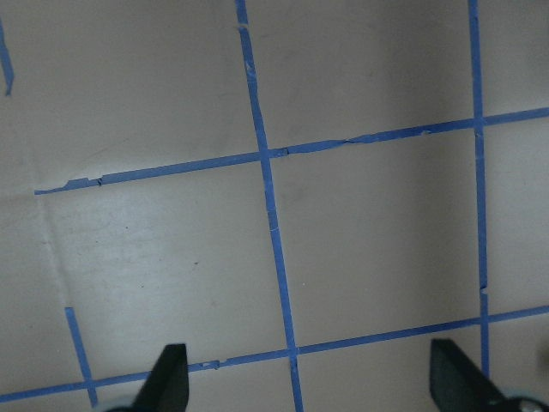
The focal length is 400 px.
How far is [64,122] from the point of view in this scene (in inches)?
16.32

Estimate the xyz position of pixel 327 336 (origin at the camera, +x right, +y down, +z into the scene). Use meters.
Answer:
(0.058, 0.162, 0.482)

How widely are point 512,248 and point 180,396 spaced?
459 millimetres

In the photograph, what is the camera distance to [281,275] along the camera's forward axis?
462mm

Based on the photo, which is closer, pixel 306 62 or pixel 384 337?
pixel 306 62

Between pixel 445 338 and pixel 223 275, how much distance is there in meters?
0.285

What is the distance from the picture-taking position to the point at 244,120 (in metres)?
0.425

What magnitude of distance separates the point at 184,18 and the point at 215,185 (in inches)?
6.84

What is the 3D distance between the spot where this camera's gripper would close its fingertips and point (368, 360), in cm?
37.1

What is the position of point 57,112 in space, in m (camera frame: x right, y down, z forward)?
(-0.231, -0.094, 0.412)

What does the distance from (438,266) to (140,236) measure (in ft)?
1.142

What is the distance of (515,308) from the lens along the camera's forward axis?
1.603 ft

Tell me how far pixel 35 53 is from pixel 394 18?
1.210 ft

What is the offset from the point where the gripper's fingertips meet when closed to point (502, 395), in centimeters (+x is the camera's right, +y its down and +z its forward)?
(5.1, -0.6, -5.0)

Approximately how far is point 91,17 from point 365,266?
1.299 ft

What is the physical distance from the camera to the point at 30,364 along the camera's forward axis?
46.7cm

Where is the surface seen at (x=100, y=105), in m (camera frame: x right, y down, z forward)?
(-0.186, -0.102, 0.413)

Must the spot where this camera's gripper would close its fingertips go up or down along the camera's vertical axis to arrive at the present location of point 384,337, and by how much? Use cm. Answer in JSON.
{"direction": "down", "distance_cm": 10.5}

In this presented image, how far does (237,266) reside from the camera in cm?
45.7

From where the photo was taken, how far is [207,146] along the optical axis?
0.428 metres

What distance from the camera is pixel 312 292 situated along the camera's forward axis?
469 mm

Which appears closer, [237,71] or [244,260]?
[237,71]

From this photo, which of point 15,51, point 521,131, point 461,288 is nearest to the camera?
point 15,51

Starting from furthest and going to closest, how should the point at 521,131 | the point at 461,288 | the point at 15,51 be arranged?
the point at 461,288 > the point at 521,131 > the point at 15,51

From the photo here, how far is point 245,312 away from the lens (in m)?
0.469

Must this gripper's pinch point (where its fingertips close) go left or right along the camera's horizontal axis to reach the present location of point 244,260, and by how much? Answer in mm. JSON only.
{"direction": "left", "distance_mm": 51}

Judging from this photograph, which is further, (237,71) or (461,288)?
(461,288)
